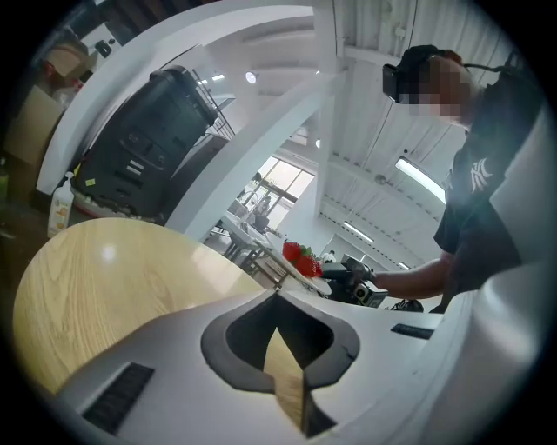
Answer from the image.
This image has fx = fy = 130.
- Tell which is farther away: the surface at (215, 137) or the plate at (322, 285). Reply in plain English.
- the surface at (215, 137)
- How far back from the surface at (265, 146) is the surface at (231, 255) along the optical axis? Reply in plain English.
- The gap is 27.7 centimetres.
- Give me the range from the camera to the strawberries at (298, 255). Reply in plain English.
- Around 19.8 centimetres.
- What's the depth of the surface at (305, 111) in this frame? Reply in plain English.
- Approximately 83.3 centimetres.
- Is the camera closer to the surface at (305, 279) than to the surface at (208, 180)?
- Yes
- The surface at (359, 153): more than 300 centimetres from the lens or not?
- No
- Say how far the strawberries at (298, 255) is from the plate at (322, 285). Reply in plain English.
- Close to 7.5 centimetres.
